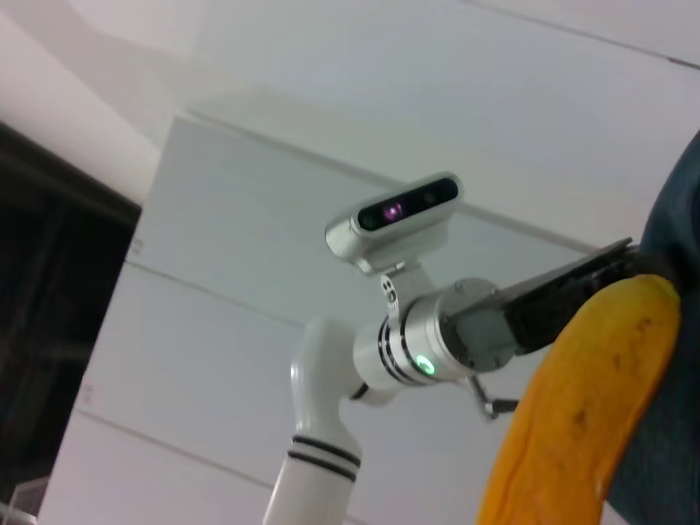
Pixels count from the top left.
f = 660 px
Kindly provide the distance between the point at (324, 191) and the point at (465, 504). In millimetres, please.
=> 675 mm
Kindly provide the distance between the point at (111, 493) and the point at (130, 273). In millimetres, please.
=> 441 mm
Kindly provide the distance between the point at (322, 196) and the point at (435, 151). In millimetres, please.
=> 340 mm
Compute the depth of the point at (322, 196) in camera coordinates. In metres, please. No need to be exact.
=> 1.29 m
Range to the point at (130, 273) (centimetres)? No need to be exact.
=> 135 cm
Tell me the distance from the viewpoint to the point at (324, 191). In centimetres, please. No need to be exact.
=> 129 cm
